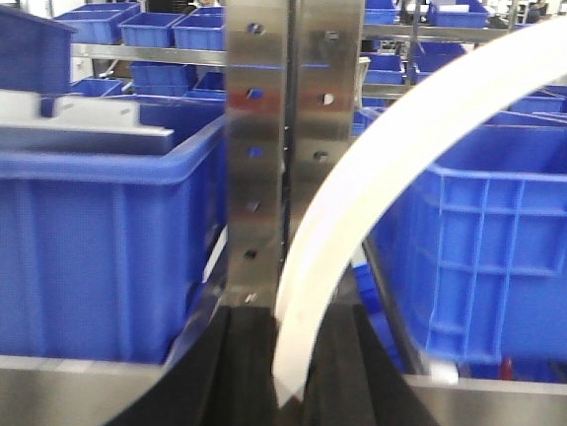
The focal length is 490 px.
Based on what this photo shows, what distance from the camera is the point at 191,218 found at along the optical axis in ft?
1.335

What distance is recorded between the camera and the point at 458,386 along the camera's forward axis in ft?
1.154

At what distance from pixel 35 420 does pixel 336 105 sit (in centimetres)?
34.3

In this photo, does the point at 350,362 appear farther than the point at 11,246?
No

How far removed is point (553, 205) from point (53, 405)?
0.405 metres

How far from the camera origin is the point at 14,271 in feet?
1.194

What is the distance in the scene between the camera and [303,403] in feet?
0.297

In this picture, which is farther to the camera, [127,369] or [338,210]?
[127,369]

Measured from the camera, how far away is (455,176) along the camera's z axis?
0.369m

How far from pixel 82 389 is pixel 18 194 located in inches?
5.94

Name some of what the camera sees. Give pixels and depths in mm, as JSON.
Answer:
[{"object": "white PVC pipe", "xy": [390, 152], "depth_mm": 89}]

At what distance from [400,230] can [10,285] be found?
1.127 feet

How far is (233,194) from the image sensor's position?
1.455 ft

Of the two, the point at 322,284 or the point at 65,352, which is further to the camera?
the point at 65,352

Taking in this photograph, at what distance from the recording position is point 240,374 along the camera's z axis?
91mm

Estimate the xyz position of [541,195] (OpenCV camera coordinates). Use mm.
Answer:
(193, -13, 367)

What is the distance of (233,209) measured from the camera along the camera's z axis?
17.73 inches

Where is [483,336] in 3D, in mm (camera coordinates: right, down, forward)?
(167, 103, 414)
